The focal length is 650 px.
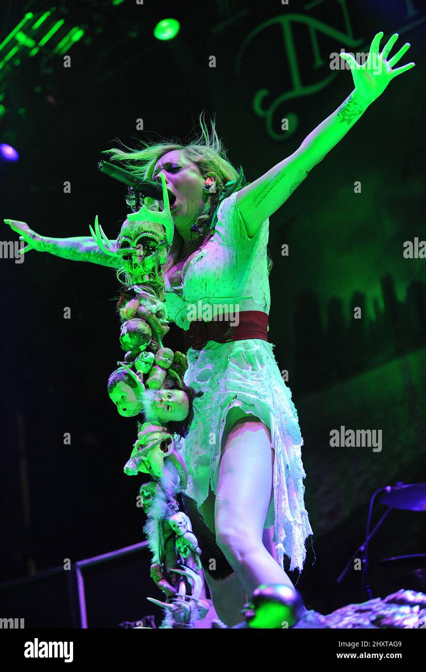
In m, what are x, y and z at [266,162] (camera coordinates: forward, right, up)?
(3.07, 0.25, 0.82)

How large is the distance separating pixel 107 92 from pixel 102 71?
0.32 feet

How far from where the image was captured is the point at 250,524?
5.14ft

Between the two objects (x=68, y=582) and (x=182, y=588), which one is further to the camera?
(x=68, y=582)

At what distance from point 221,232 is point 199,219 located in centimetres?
19

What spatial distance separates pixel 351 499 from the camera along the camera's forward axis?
9.80 ft

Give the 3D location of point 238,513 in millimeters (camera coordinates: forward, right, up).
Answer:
(1574, 63, -431)

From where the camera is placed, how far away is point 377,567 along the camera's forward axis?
9.38 ft

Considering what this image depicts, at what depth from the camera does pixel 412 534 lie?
2885 millimetres

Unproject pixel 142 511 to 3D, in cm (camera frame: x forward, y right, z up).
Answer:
(308, -33, -83)

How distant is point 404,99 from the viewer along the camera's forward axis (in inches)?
114

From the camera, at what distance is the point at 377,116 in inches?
115

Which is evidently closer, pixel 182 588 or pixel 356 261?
pixel 182 588

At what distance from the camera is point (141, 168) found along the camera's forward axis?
2.27 m

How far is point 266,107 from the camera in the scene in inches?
118

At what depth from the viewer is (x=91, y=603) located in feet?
9.73

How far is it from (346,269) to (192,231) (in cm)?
118

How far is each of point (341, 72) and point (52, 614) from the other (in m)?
2.79

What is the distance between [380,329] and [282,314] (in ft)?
1.49

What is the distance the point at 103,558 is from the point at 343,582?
1.09 m
